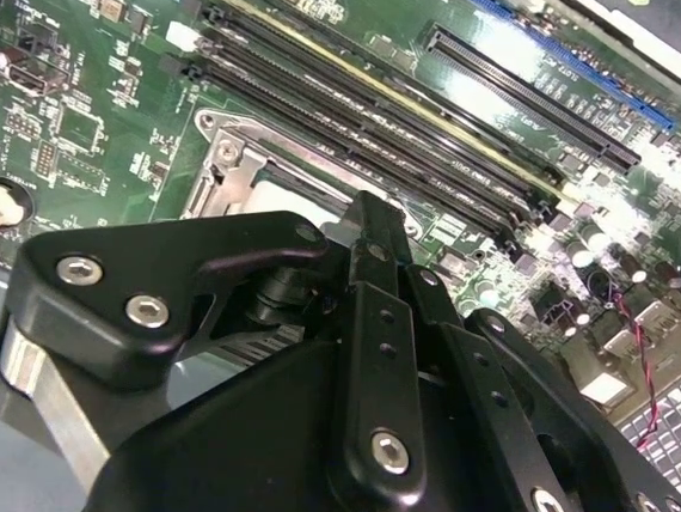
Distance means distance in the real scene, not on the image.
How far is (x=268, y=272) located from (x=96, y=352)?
44mm

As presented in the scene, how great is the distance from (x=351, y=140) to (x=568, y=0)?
9.7 centimetres

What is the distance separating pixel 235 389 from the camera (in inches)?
2.84

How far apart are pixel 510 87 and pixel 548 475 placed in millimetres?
132

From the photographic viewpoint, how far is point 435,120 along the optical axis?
179 millimetres

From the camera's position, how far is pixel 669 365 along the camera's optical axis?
0.197 metres

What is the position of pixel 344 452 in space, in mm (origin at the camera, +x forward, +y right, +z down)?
(63, 1, 26)

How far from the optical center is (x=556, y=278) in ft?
0.700

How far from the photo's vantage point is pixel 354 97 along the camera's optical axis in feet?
0.570

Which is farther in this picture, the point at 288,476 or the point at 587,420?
the point at 587,420

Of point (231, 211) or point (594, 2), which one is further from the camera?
point (231, 211)

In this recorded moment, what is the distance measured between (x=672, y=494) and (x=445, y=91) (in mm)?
138

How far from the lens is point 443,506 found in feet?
0.227

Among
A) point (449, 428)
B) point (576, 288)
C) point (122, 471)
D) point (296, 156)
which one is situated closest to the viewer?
point (122, 471)

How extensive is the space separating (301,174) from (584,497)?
0.142 m

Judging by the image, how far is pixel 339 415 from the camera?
0.231 ft

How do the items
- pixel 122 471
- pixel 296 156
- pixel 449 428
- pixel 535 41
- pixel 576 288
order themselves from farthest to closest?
pixel 576 288, pixel 296 156, pixel 535 41, pixel 449 428, pixel 122 471

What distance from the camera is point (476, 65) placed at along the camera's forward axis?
6.31 inches

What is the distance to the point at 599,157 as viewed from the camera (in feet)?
0.567

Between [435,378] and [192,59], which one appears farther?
[192,59]

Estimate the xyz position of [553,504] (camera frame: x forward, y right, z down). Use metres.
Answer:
(0.068, 0.031, 0.036)

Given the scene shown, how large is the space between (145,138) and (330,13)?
8.9 cm

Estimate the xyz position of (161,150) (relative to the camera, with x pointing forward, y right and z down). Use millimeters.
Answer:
(194, -74, -44)
